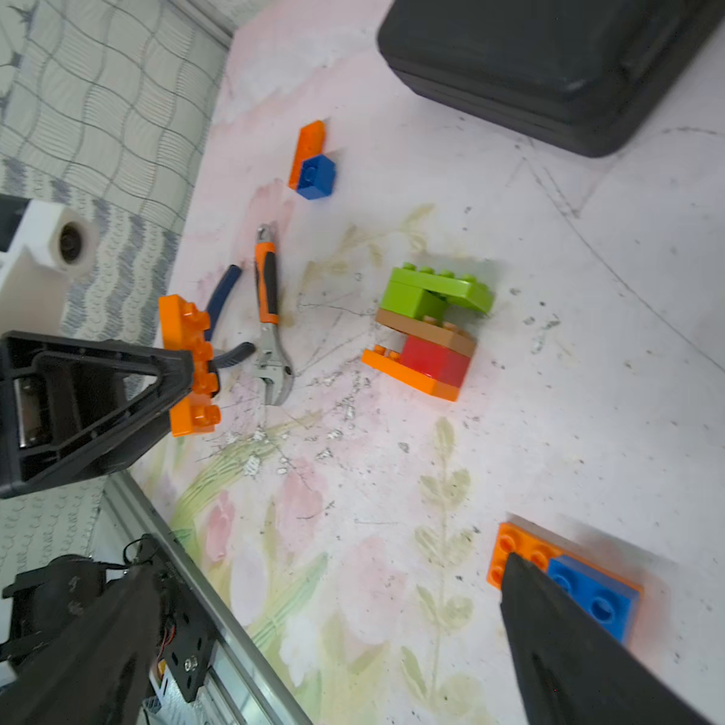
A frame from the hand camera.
Suppose someone insists the orange-handled wrench at column 269, row 314 is not farther from the camera than the long orange lego brick at column 179, row 324. Are they right or wrong? wrong
In a camera coordinate system whose z axis points into the scene, would the orange-handled wrench at column 269, row 314 sit at a lower z than the long orange lego brick at column 179, row 324? no
